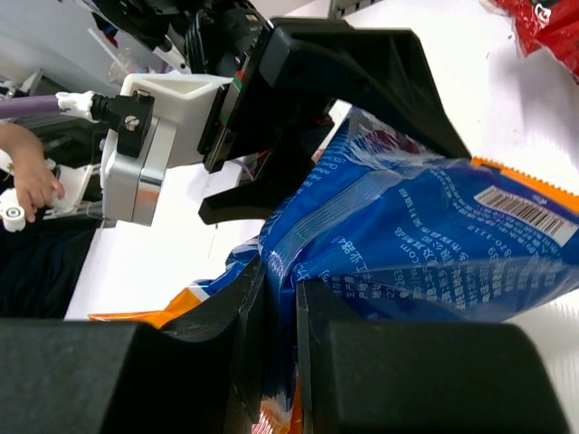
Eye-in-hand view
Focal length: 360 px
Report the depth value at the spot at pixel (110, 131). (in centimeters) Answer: The camera is 14.7cm from the spot at pixel (110, 131).
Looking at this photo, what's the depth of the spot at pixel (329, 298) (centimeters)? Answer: Its depth is about 9.3cm.
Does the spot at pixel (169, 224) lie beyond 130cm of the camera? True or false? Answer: False
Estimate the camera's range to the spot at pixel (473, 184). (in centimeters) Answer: Looks like 14.8cm.
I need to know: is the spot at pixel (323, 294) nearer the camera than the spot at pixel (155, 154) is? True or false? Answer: True
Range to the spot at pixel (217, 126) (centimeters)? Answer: That's 18.4cm.
